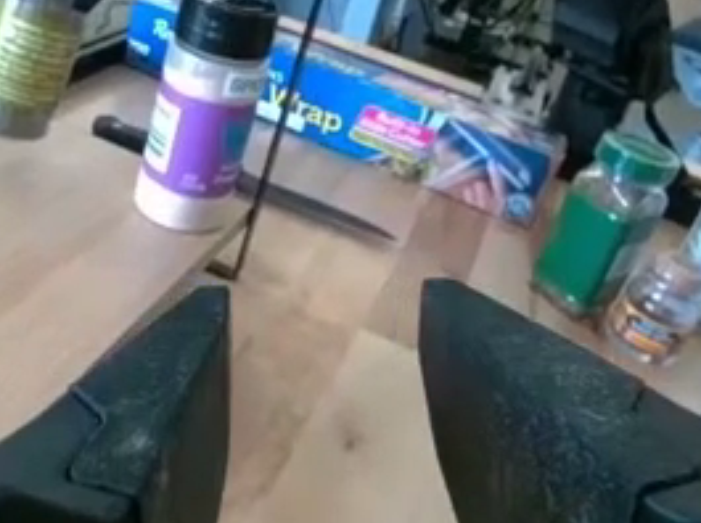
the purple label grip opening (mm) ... 44
